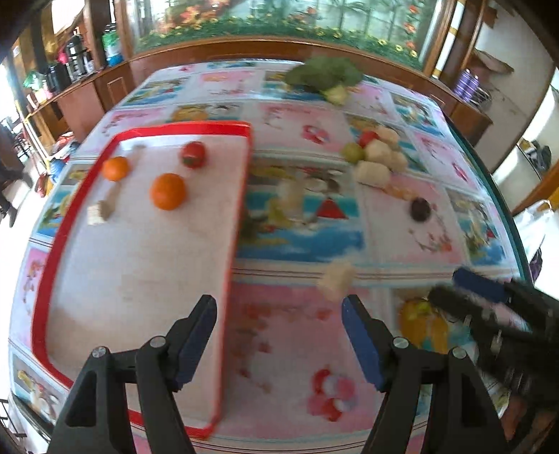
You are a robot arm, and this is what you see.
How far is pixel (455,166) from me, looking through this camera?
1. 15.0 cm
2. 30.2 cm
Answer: 2
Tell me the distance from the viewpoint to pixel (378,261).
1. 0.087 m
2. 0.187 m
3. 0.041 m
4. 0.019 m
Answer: 2
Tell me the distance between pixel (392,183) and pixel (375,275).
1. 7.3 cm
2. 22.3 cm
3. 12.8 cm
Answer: 3
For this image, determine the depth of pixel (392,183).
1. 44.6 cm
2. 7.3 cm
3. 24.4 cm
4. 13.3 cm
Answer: 3
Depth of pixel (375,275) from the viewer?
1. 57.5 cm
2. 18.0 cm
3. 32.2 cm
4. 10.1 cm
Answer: 2
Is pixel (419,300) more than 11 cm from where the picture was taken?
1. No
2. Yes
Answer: 2
